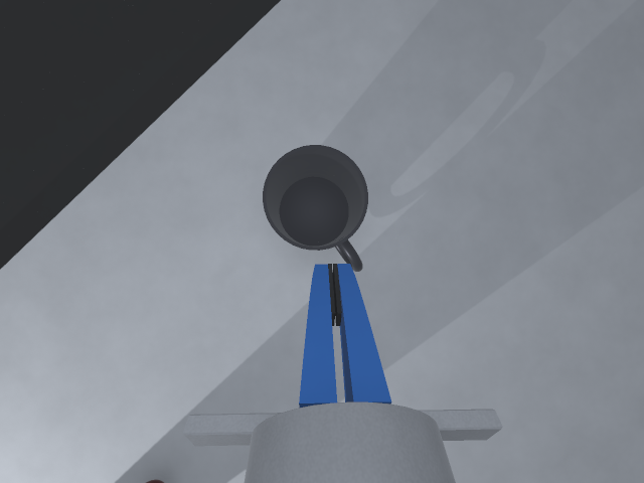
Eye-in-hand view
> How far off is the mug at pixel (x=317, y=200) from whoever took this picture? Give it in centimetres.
32.3cm
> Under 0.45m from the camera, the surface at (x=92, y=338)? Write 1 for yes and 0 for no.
1
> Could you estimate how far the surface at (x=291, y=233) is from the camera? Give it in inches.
12.7in
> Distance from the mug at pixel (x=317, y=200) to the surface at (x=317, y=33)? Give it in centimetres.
21.1cm
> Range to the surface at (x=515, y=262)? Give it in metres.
0.338m
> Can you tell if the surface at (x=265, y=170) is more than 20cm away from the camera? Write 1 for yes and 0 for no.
1
